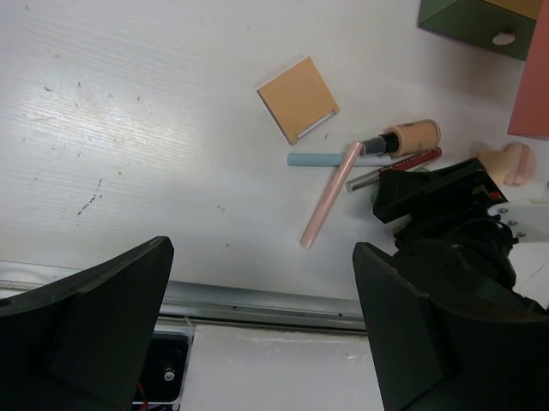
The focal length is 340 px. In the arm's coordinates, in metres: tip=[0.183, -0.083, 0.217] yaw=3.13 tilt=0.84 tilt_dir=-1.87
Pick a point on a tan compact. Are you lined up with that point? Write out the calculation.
Tan compact: at (297, 99)
Spot straight below the gripper: (207, 208)
Offset right in the image ~ 0.093 m
Offset up in the image ~ 0.114 m
Image right, in the arm's axes = (cos(yaw), sin(yaw)) = (cos(3.13), sin(3.13)) = (-1.000, 0.012)
Image up, in the arm's axes = (-sin(yaw), cos(yaw)) = (-0.012, -1.000)
Move = offset right * image right + offset up * image up = 0.093 * (-1.000, 0.012) + 0.114 * (-0.012, -1.000) = (-0.094, -0.113) m
New position = tip + move = (0.183, -0.083) + (-0.094, -0.113) = (0.089, -0.196) m
Length of the move = sqrt((-0.094)**2 + (-0.113)**2) = 0.147 m
Lined up (within 0.02 m)? 0.147 >= 0.02, so no
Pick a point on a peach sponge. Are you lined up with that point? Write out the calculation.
Peach sponge: at (506, 163)
Spot straight below the gripper: (207, 208)
Offset right in the image ~ 0.379 m
Offset up in the image ~ 0.054 m
Image right, in the arm's axes = (cos(yaw), sin(yaw)) = (cos(3.13), sin(3.13)) = (-1.000, 0.012)
Image up, in the arm's axes = (-sin(yaw), cos(yaw)) = (-0.012, -1.000)
Move = offset right * image right + offset up * image up = 0.379 * (-1.000, 0.012) + 0.054 * (-0.012, -1.000) = (-0.380, -0.049) m
New position = tip + move = (0.183, -0.083) + (-0.380, -0.049) = (-0.197, -0.132) m
Length of the move = sqrt((-0.380)**2 + (-0.049)**2) = 0.383 m
Lined up (within 0.02 m)? 0.383 >= 0.02, so no
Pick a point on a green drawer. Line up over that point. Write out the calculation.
Green drawer: at (477, 19)
Spot straight below the gripper: (207, 208)
Offset right in the image ~ 0.280 m
Offset up in the image ~ 0.204 m
Image right, in the arm's axes = (cos(yaw), sin(yaw)) = (cos(3.13), sin(3.13)) = (-1.000, 0.012)
Image up, in the arm's axes = (-sin(yaw), cos(yaw)) = (-0.012, -1.000)
Move = offset right * image right + offset up * image up = 0.280 * (-1.000, 0.012) + 0.204 * (-0.012, -1.000) = (-0.282, -0.201) m
New position = tip + move = (0.183, -0.083) + (-0.282, -0.201) = (-0.099, -0.284) m
Length of the move = sqrt((-0.282)**2 + (-0.201)**2) = 0.346 m
Already lined up (within 0.02 m)? 0.346 >= 0.02, so no
